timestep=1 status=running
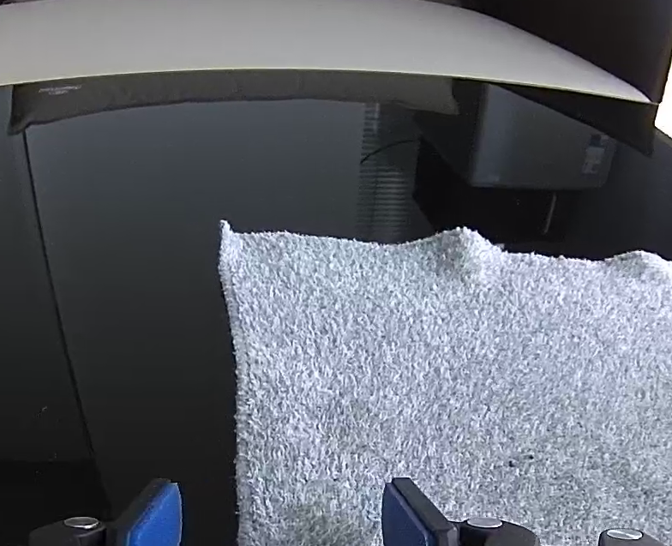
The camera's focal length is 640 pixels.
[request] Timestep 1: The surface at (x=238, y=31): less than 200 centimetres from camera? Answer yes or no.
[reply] Yes.
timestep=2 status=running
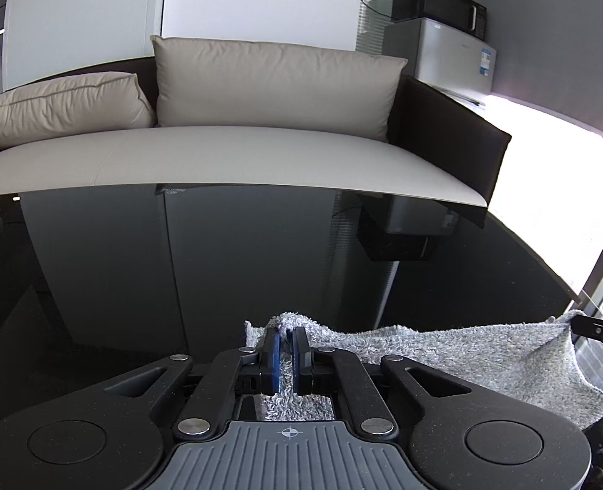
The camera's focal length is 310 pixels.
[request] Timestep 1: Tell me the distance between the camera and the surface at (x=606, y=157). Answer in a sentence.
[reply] The estimated depth of the surface at (x=606, y=157) from the camera is 45.0 centimetres.
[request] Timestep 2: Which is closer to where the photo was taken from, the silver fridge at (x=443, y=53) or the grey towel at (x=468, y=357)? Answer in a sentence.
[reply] Of the silver fridge at (x=443, y=53) and the grey towel at (x=468, y=357), the one in front from the camera's view is the grey towel.
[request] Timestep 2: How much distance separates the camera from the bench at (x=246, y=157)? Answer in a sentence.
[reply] The camera is separated from the bench at (x=246, y=157) by 70.7 centimetres.
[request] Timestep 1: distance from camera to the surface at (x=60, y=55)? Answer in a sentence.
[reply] The surface at (x=60, y=55) has a depth from the camera of 68.0 centimetres.
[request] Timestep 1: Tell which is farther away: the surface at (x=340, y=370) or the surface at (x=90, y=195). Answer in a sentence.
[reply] For the surface at (x=340, y=370) versus the surface at (x=90, y=195), the deeper object is the surface at (x=90, y=195).
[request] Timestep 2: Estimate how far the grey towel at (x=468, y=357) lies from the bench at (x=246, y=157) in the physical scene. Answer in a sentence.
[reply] Going straight from the bench at (x=246, y=157) to the grey towel at (x=468, y=357) covers 63.4 centimetres.
